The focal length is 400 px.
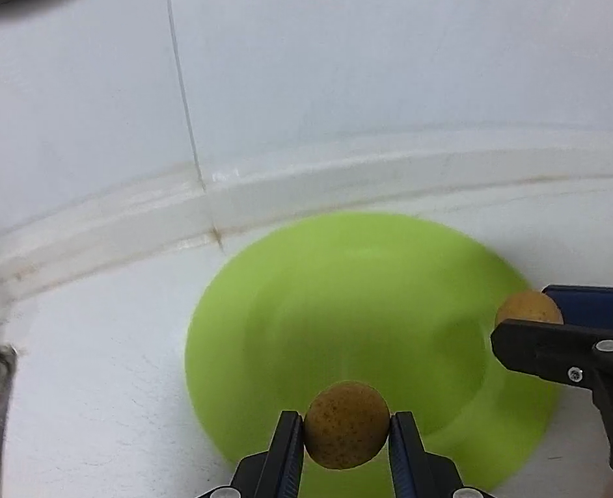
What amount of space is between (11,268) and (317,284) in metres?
0.267

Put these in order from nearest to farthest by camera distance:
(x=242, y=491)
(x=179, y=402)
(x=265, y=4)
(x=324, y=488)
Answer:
(x=242, y=491) → (x=324, y=488) → (x=179, y=402) → (x=265, y=4)

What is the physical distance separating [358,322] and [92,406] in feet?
0.583

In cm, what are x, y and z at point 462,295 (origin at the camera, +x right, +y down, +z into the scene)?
(10.2, 2.9, 24.8)

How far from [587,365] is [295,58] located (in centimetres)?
26.6

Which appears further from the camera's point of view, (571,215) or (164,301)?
(571,215)

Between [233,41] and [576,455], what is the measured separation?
1.104 ft

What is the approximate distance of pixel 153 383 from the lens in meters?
0.221

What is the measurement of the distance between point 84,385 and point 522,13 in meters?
0.449

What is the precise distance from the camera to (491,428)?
16.9cm

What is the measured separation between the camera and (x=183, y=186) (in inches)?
12.05

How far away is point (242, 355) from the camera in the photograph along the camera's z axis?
0.217 meters

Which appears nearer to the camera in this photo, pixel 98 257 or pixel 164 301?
pixel 164 301

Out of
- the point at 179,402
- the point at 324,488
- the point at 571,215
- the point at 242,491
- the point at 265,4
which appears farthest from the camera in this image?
the point at 571,215

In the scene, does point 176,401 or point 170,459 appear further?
point 176,401

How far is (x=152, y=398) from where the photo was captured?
21.3 cm

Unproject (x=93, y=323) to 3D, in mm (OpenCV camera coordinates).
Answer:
(-160, 48, 265)

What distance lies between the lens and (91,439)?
192 mm

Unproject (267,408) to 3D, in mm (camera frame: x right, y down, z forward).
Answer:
(-21, 81, 192)

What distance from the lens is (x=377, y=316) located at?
0.796 ft

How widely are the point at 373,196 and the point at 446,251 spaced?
0.321 feet

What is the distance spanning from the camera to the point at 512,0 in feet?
0.870

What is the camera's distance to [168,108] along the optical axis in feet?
0.880
